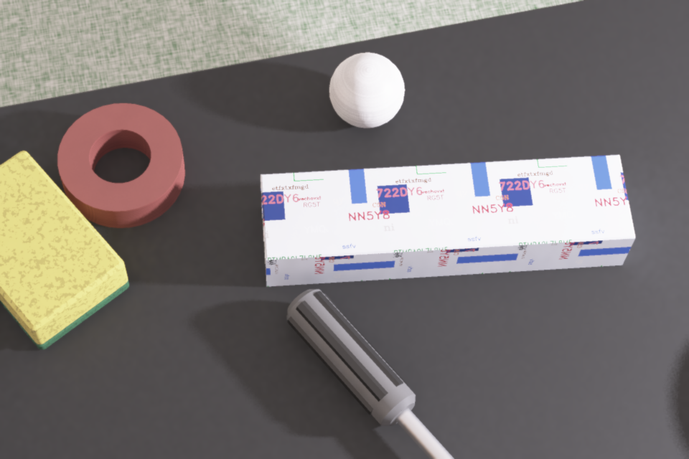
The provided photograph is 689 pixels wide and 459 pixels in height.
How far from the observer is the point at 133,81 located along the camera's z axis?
73.43 inches

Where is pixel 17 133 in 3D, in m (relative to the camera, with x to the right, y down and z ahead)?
(-0.175, -0.051, 0.765)

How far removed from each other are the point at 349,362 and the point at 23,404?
16.0 centimetres

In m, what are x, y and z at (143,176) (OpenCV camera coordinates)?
(-0.103, -0.027, 0.735)

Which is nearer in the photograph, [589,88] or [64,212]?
[64,212]

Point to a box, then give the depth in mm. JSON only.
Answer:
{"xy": [445, 220], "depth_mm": 713}

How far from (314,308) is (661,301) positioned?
180mm

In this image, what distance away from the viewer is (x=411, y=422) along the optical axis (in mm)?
683

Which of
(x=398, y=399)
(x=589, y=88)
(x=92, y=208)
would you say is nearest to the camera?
(x=398, y=399)

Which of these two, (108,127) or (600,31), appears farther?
(600,31)

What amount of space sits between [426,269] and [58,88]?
4.004ft

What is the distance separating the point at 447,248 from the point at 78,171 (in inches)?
7.62

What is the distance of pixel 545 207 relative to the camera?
0.718 m

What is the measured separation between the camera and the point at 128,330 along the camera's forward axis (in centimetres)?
71.7

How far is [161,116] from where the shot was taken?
751 millimetres

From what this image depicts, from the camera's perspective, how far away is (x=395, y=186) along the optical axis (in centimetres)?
72.1

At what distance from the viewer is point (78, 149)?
740 millimetres

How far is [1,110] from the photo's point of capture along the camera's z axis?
2.531 ft
